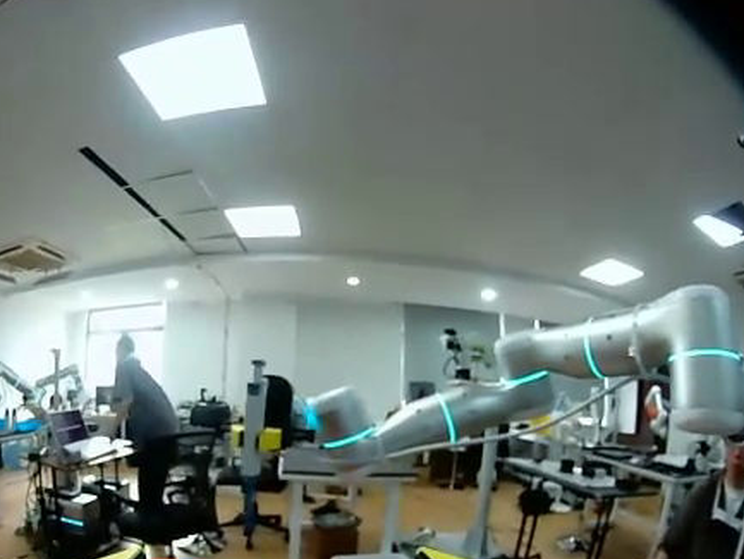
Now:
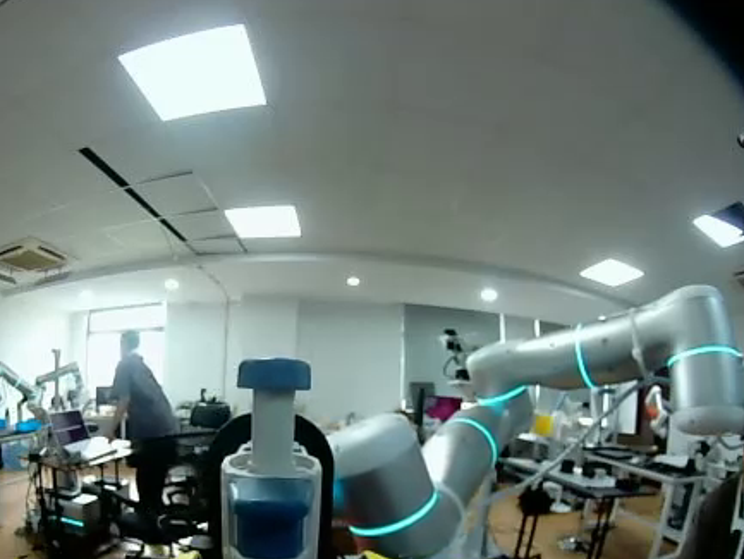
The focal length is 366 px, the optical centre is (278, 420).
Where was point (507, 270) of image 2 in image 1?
[506, 271]
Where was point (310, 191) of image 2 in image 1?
[308, 191]
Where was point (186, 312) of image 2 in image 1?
[186, 311]
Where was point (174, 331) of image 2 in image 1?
[174, 330]
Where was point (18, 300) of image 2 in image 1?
[18, 299]
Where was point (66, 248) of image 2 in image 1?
[66, 248]
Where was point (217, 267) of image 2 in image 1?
[217, 267]
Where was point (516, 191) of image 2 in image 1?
[515, 191]
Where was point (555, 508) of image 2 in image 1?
[555, 508]
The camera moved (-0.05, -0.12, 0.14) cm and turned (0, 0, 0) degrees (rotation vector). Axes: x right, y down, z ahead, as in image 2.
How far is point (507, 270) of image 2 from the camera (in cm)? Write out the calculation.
Same point in image 1: (506, 271)
Lens distortion: too large to triangulate
Estimated depth ≈ 331.5 cm
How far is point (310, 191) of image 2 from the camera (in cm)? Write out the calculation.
Same point in image 1: (308, 191)
Lens distortion: too large to triangulate
Estimated depth ≈ 234.9 cm
